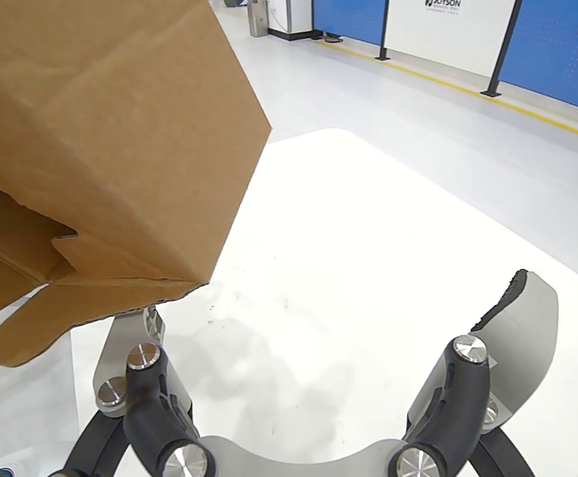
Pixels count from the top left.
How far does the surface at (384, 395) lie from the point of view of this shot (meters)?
0.291m
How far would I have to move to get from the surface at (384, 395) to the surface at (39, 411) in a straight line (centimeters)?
115.6cm
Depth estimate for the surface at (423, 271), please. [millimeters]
404mm
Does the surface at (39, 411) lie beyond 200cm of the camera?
No
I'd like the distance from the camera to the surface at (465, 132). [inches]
82.6in
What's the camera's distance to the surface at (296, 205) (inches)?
21.1in
